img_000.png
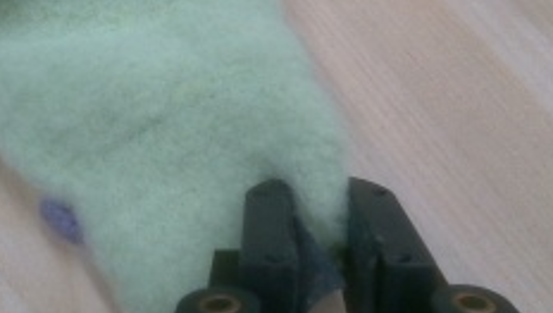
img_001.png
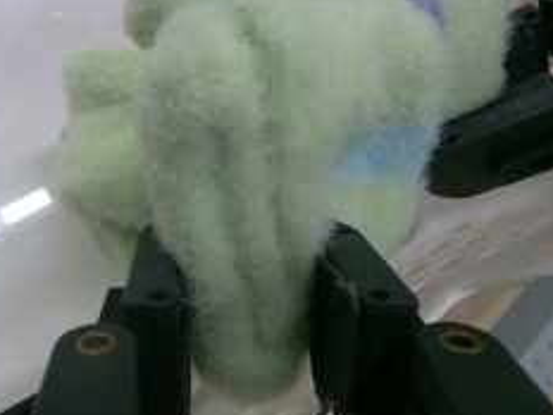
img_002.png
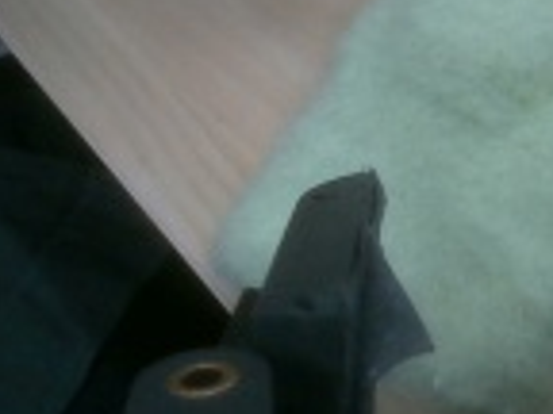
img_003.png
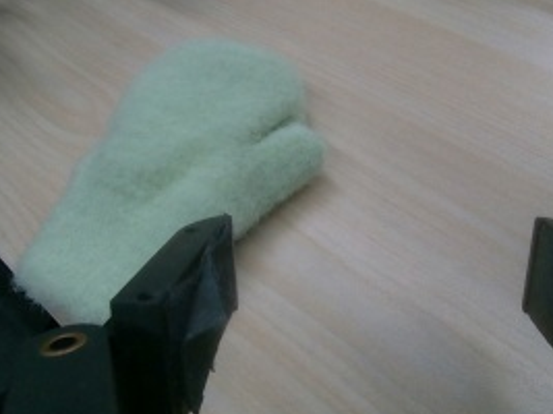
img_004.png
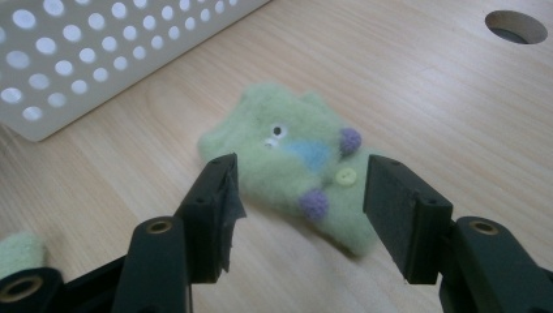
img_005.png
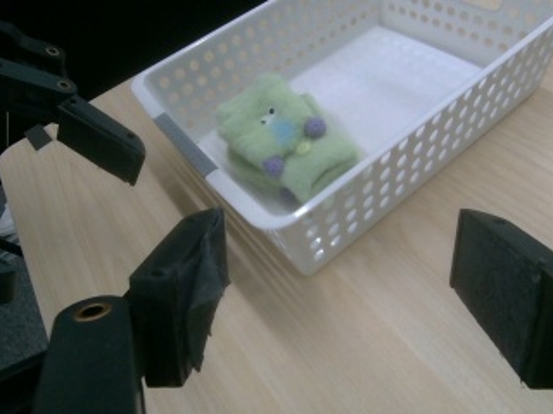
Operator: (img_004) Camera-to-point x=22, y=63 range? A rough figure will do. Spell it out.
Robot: fifteen centimetres
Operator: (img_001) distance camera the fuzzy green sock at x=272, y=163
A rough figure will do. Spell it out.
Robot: eight centimetres
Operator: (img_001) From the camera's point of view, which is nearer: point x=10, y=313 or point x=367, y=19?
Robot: point x=367, y=19
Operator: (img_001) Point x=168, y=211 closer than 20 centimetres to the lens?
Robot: yes
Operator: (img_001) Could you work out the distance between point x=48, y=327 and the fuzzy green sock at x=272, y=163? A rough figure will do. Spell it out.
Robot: ten centimetres
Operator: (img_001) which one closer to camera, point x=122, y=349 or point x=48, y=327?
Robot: point x=122, y=349
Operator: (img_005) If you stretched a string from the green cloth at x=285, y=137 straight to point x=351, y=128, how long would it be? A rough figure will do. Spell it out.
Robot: nine centimetres
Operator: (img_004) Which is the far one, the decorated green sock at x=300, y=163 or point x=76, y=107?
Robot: point x=76, y=107
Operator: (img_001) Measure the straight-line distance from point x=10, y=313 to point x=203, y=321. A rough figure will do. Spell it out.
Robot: eight centimetres
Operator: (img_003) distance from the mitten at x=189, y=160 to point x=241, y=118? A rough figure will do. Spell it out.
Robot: two centimetres
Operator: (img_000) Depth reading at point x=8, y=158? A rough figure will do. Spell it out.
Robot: ten centimetres
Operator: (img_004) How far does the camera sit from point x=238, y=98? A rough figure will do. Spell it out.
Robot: twenty-one centimetres
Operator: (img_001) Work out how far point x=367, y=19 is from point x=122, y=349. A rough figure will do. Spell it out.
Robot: six centimetres
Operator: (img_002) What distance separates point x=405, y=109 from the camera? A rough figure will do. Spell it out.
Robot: eleven centimetres
